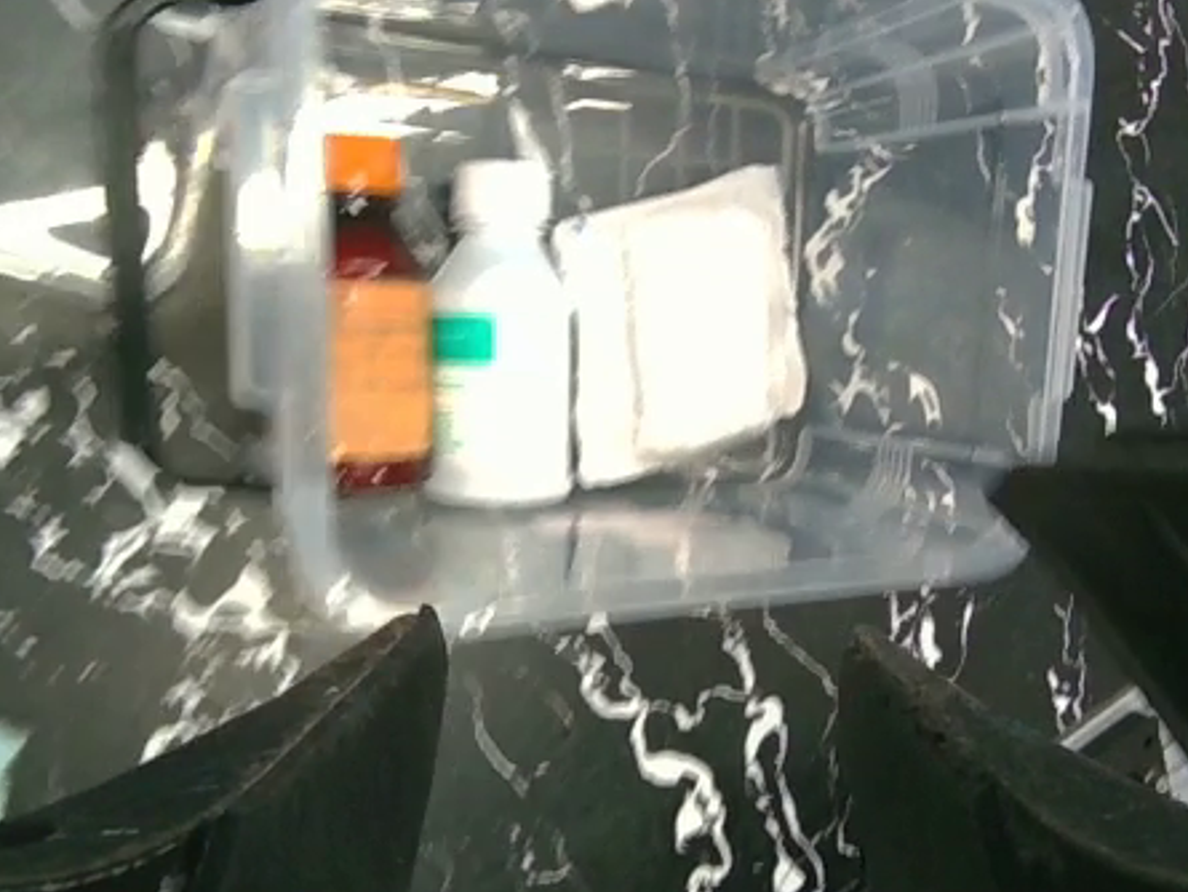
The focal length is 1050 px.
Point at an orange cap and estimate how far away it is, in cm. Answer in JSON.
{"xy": [361, 164], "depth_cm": 28.4}
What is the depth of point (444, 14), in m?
0.322
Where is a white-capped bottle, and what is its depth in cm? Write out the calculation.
Location: (497, 297)
Edges: (499, 161), (499, 506)
Size in the image = 506 - 161 = 345 px
Physical size ≈ 10.0 cm
Depth = focal length * physical size / size in the image = 1050 * 10.0 / 345 = 30.4 cm
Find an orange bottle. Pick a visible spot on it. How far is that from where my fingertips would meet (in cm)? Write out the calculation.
Where the fingertips would meet: at (635, 646), depth ≈ 14.9 cm
Orange bottle: at (380, 316), depth ≈ 28.4 cm
Ahead = object depth - fingertip depth = 28.4 - 14.9 = 13.5 cm
Right of the fingertips ≈ -7.1 cm
Down from the fingertips ≈ -7.2 cm
Straight-line distance = sqrt(ahead^2 + right^2 + down^2) = sqrt(13.5^2 + (-7.1)^2 + (-7.2)^2) = 16.9 cm
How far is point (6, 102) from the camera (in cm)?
27.4
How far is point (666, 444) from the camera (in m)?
0.350
